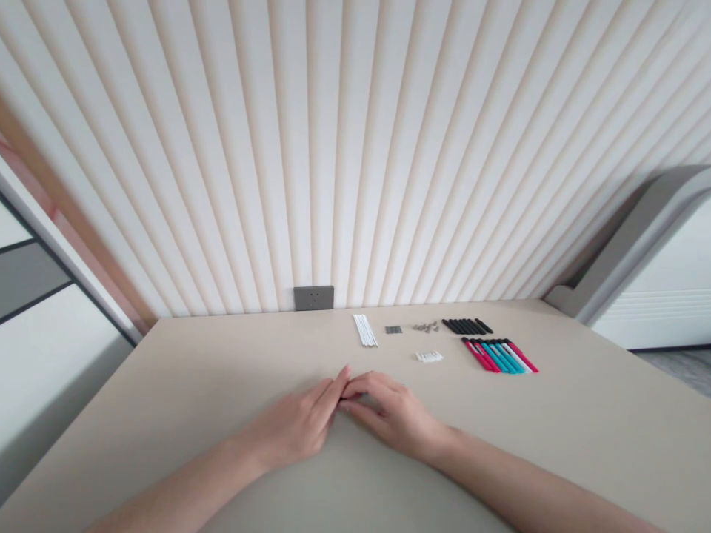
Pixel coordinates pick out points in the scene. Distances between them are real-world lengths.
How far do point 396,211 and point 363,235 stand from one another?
8.03 inches

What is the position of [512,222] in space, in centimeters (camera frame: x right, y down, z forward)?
(30.0, -11.4, 48.8)

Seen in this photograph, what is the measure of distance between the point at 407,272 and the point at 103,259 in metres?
1.19

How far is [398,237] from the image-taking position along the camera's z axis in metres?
1.15

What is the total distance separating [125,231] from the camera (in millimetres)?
342

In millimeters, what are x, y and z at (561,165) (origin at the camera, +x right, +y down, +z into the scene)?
(336, -221, 422)

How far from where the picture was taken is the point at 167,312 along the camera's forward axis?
489 mm

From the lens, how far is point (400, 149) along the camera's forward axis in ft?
2.85

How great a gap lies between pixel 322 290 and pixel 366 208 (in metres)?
0.66

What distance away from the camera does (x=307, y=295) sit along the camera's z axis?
20.13 inches

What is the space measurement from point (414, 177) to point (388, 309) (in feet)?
2.40

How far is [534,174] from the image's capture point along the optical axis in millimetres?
423

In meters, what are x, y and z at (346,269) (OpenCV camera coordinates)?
(-0.053, 0.020, 1.235)

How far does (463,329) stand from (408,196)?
0.74 m

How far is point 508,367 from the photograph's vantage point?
0.44 metres

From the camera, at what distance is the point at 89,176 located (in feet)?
0.94

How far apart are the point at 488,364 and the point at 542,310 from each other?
307 millimetres

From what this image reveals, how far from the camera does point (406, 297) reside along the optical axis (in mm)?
1451
